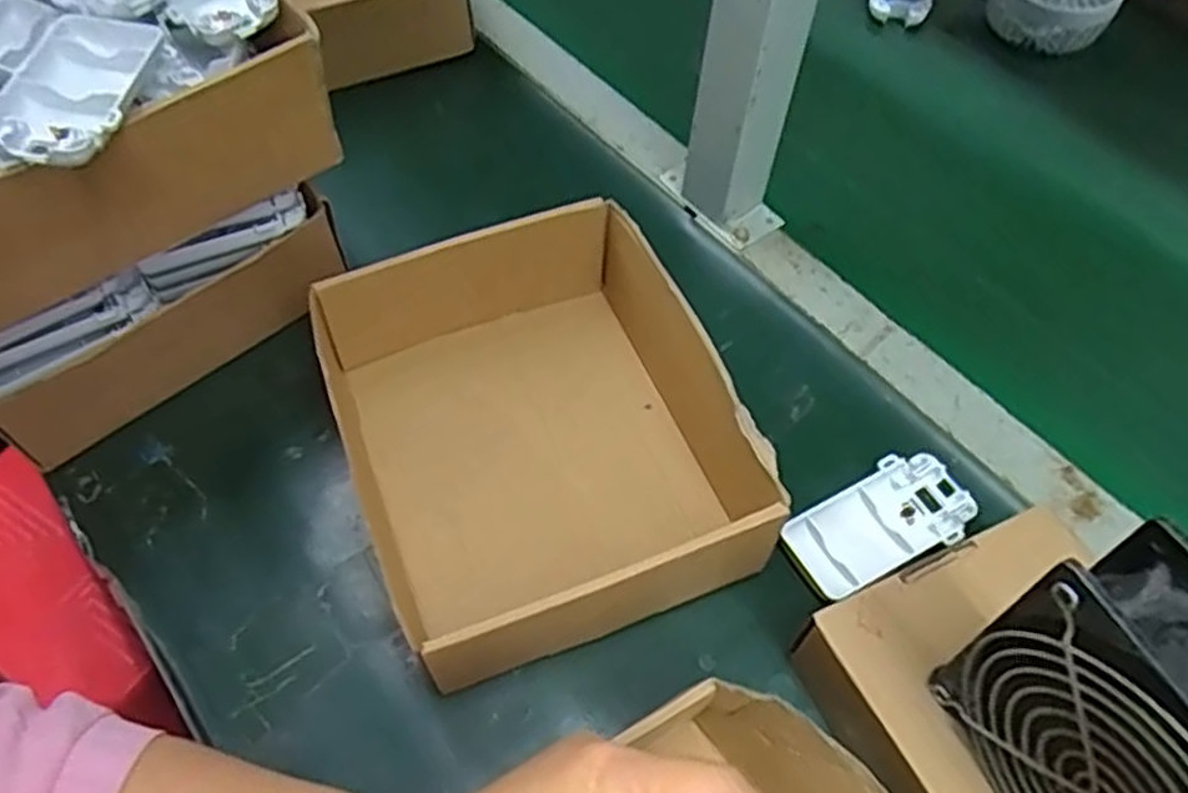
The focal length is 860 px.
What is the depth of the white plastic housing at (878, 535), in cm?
43.7
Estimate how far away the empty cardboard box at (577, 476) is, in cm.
43.7
